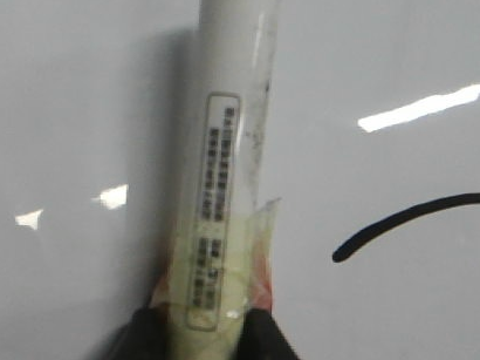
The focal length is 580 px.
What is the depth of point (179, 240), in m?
0.105
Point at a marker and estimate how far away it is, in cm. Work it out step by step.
Location: (208, 299)
Edges: (178, 212), (253, 219)
Span in the image = √((253 − 178)² + (219 − 212)²) = 75 px
Physical span ≈ 1.4 cm
Distance from the camera = focal length × physical span / span in the image = 580 × 1.4 / 75 = 10.8 cm
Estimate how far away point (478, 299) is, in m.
0.159
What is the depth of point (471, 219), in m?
0.155
